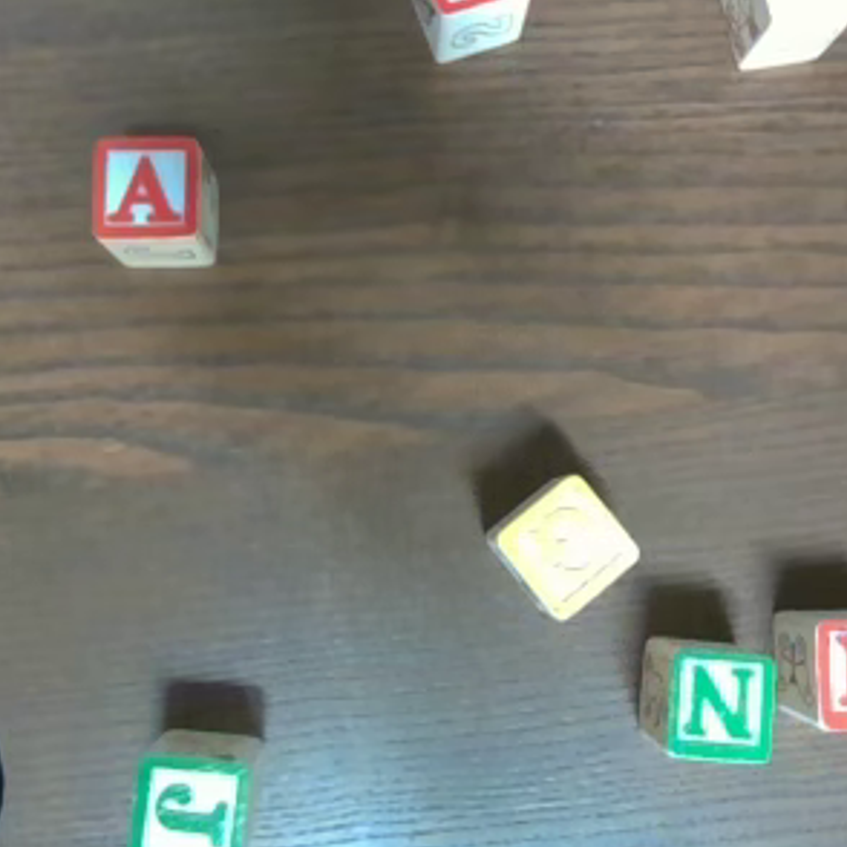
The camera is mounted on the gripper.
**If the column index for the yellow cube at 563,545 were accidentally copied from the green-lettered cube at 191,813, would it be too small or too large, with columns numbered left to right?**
too small

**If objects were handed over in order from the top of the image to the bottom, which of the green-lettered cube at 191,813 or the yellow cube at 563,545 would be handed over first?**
the yellow cube

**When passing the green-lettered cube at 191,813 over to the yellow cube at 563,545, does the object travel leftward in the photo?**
no

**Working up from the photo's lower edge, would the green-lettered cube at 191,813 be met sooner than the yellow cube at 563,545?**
yes

